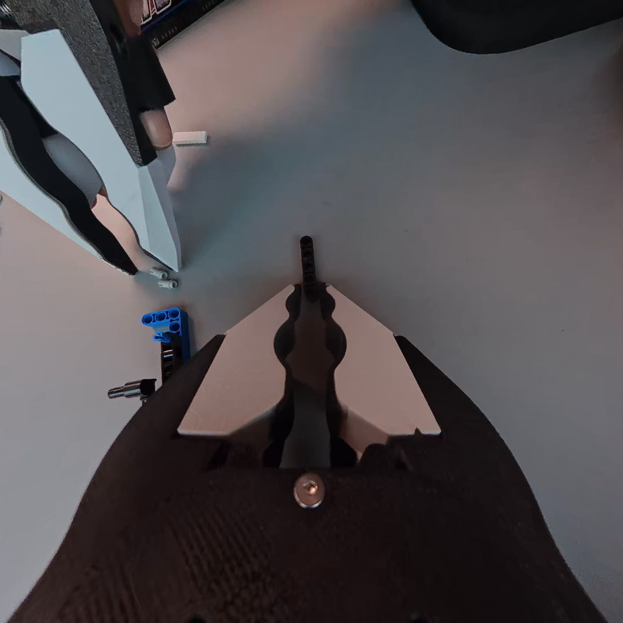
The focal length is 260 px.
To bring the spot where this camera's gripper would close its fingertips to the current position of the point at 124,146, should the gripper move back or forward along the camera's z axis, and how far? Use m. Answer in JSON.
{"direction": "back", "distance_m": 0.048}

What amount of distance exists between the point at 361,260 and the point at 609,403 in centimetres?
14.4

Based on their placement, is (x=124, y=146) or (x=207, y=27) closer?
(x=124, y=146)

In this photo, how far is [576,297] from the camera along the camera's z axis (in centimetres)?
14.4

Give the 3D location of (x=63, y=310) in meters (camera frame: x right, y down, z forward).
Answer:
(-0.158, -0.001, 0.166)

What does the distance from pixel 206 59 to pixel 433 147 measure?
0.634ft

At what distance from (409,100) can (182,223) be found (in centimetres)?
18.0

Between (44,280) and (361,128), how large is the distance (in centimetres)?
23.8

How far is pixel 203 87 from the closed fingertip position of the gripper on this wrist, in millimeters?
188

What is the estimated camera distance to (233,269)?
0.540 feet

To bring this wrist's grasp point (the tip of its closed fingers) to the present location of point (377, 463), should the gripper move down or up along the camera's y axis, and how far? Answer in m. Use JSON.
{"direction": "down", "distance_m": 0.048}

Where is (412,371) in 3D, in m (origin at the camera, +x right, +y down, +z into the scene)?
(0.031, 0.019, 0.082)

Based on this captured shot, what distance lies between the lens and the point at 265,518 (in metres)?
0.046

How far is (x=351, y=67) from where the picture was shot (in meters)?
0.197

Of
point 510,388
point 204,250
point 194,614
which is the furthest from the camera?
point 204,250

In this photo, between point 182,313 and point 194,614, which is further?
point 182,313

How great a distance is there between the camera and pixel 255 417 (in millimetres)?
68

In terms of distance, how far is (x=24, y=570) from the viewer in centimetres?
13.2

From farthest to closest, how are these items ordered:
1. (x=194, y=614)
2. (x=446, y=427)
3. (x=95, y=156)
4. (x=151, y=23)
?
(x=151, y=23) → (x=95, y=156) → (x=446, y=427) → (x=194, y=614)

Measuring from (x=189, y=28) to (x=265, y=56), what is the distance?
0.258 ft

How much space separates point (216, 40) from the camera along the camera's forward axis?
0.704ft

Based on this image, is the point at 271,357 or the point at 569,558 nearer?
the point at 271,357

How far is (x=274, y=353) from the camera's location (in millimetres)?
88

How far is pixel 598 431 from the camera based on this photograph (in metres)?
0.128

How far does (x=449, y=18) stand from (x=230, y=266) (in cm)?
23.3

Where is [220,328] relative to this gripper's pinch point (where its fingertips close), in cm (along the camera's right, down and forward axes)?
(-5.4, 2.5, 0.3)

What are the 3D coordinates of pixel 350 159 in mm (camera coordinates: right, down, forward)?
(27, -103, 177)
